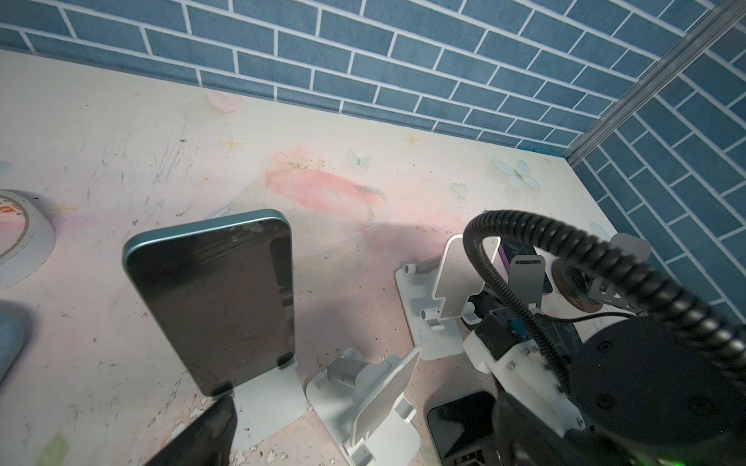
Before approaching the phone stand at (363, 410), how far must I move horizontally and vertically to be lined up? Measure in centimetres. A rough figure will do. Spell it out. Right: zero centimetres, down: six centimetres
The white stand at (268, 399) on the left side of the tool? Yes
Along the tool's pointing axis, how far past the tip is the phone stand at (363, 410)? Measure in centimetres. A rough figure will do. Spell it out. Four centimetres
